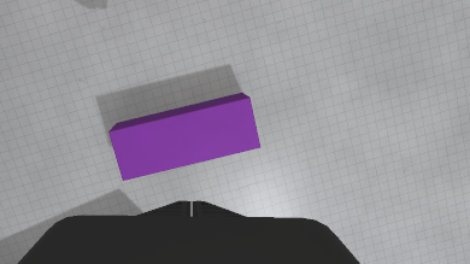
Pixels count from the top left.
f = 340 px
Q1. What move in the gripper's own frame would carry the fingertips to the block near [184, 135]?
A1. 0.2 in left, 0.6 in up and 4.6 in forward.

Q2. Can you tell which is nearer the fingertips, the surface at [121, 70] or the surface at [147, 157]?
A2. The surface at [147, 157].

